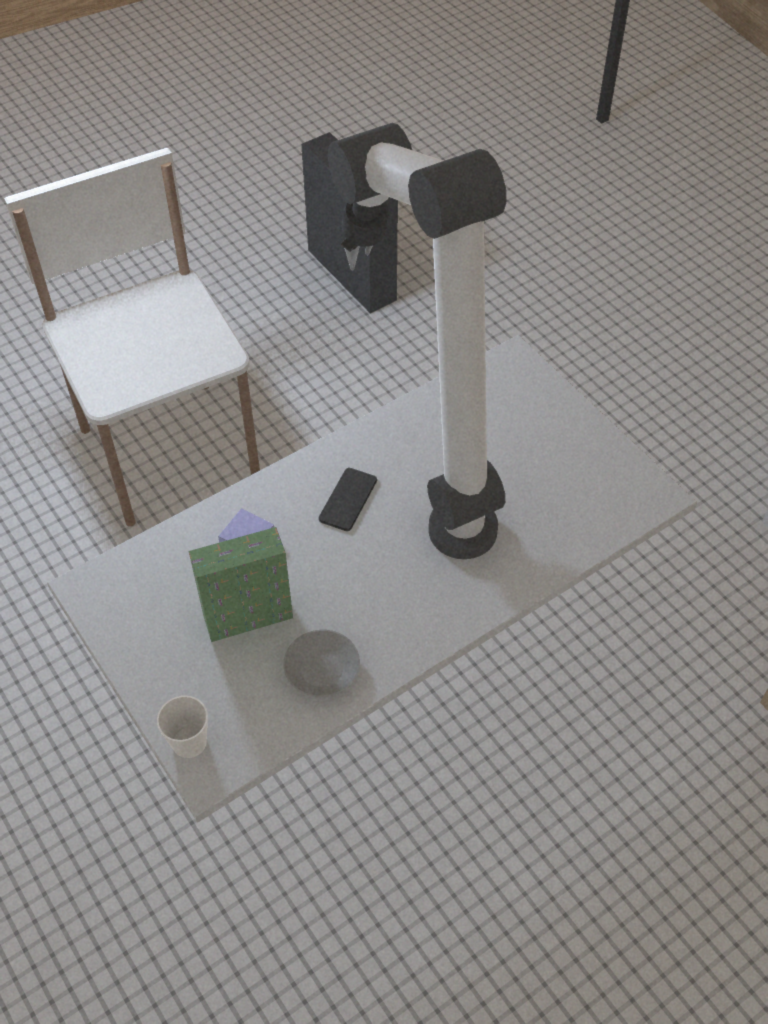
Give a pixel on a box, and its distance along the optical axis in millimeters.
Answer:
(242, 583), 2158 millimeters

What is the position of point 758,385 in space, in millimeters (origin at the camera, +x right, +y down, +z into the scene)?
(1140, -385, 3658)

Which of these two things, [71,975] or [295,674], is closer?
[295,674]

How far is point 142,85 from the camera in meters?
4.571

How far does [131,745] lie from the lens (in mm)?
2951

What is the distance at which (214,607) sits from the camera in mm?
2188

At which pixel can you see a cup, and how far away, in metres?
(184, 725), 2.160 metres

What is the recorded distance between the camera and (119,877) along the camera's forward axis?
275.5cm

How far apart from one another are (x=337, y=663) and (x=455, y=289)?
29.13 inches

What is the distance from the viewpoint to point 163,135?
4.389m

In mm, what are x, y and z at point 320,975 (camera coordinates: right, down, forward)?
(-139, 1013, 2626)

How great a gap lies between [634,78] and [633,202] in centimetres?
73.4

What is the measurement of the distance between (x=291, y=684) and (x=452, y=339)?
692 millimetres

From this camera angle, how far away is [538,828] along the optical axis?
9.268ft

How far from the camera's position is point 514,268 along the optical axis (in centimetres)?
396.7

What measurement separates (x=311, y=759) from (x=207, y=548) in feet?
3.182

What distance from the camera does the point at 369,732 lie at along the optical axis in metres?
2.972

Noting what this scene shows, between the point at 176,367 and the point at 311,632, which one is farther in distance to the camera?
the point at 176,367
